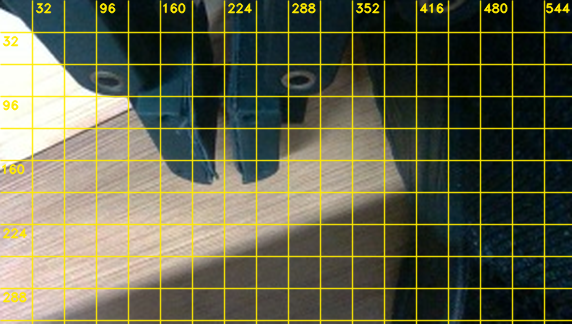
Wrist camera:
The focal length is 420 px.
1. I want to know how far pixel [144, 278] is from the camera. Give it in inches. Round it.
Around 6 inches.
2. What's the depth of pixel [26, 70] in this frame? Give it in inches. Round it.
Around 4 inches.
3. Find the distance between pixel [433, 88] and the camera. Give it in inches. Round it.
Around 3 inches.
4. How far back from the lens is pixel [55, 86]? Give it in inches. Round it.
Around 4 inches.
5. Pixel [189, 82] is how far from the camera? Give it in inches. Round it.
Around 3 inches.
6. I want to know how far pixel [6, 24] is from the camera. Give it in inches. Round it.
Around 4 inches.
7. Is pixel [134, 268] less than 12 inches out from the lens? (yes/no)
Yes.
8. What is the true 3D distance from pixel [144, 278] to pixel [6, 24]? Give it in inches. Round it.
Around 4 inches.
